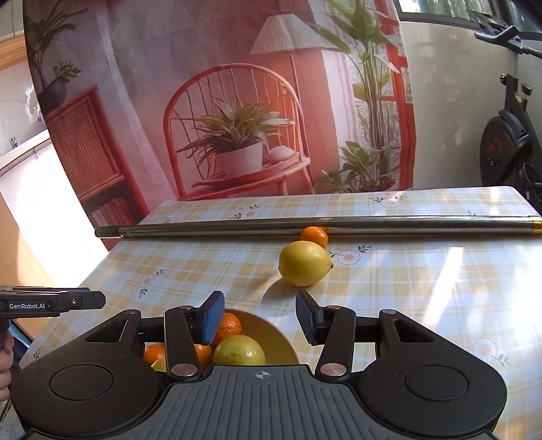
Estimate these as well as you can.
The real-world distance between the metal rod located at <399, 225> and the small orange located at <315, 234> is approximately 12.6 centimetres.
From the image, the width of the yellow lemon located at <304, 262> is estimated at 5.7 centimetres.
